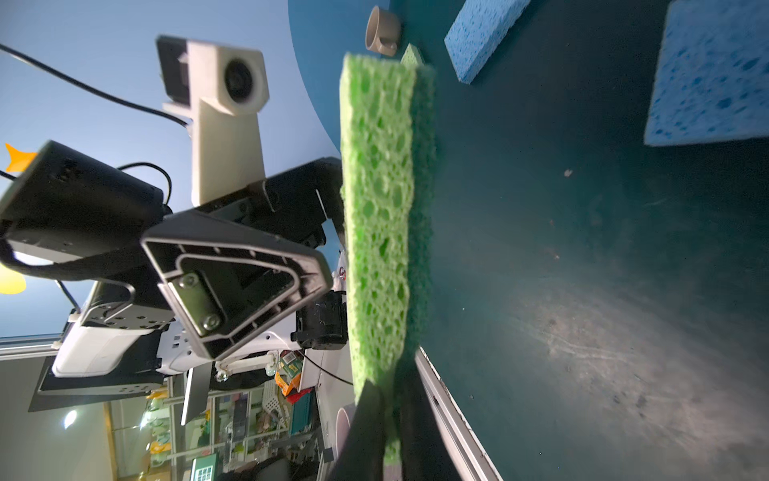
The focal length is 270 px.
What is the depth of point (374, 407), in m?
0.075
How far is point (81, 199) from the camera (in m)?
0.151
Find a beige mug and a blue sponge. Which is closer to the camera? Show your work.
Beige mug: pixel (383, 31), depth ~ 48.0 cm
Blue sponge: pixel (701, 39), depth ~ 14.2 cm
Depths: 14.2 < 48.0
Closer: blue sponge
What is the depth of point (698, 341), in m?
0.146
